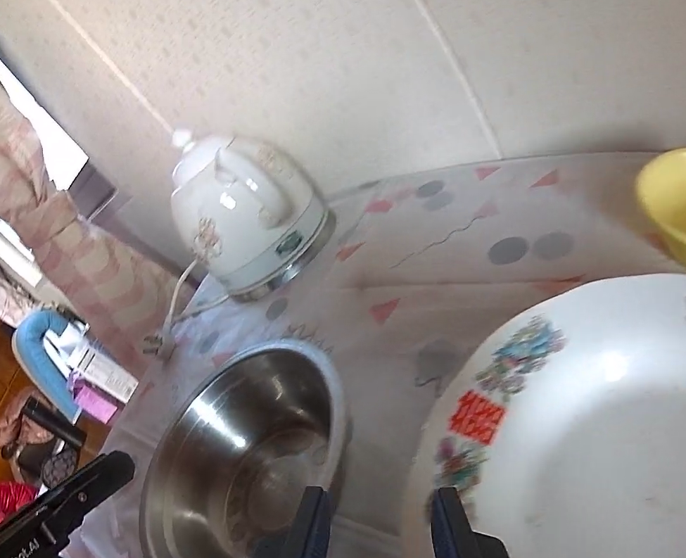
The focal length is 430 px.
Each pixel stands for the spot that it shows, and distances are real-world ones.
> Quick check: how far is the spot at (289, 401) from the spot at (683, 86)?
420 millimetres
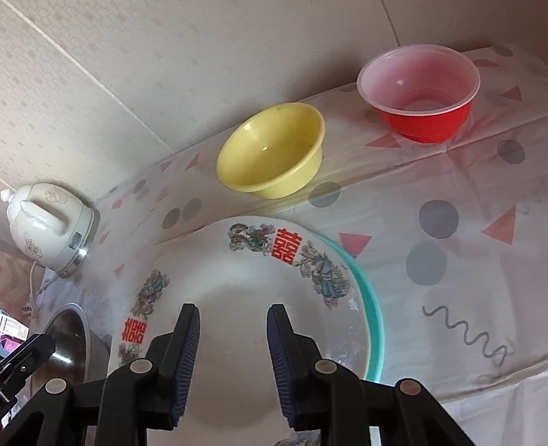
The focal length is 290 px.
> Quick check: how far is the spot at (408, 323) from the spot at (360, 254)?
64 millimetres
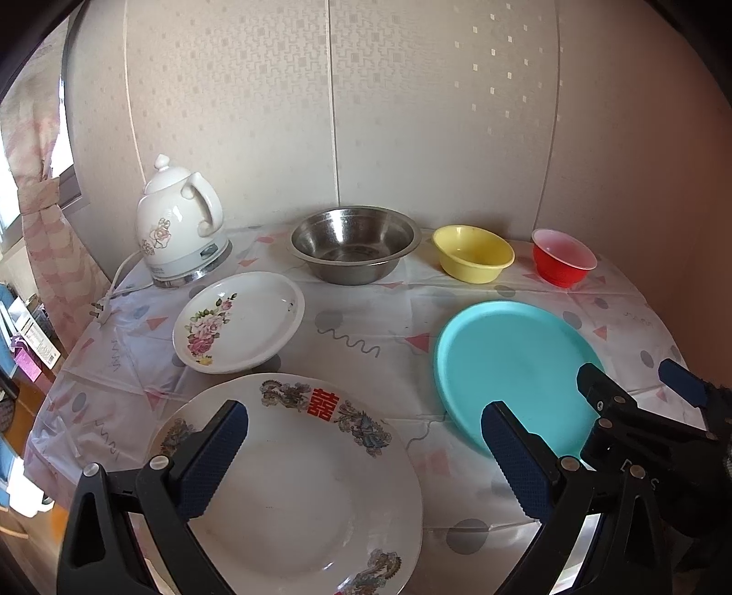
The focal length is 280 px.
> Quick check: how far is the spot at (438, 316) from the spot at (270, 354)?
182 millimetres
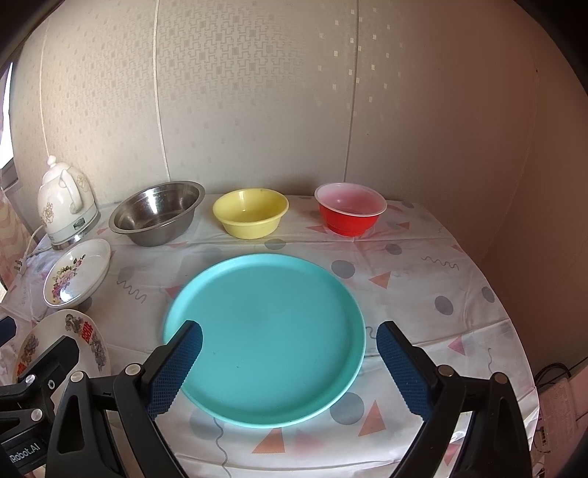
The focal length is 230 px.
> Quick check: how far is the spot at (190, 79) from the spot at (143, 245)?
321 millimetres
